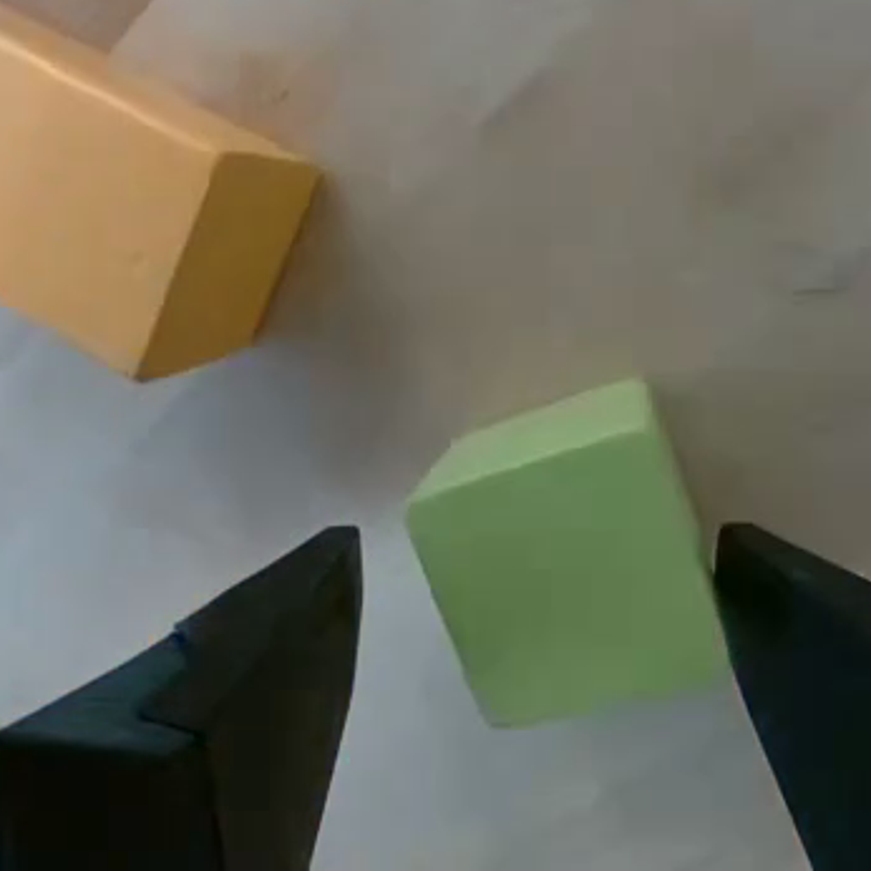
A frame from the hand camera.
Query: From the camera's view, does putting your hand on the left side of the orange bar and pushing move the orange bar toward the light green cube at (565, 557)?
Result: Yes
Query: To line the orange bar up horizontally with the light green cube at (565, 557) in the image, which way should it slide, left or right?
Result: Right
Query: If detections are sorted by top-left-origin y in descending order, which comes first, the light green cube at (565, 557) or the orange bar?
Result: The light green cube
Query: If the picture were flipped upside down, would the orange bar be above the light green cube at (565, 557)?
Result: No
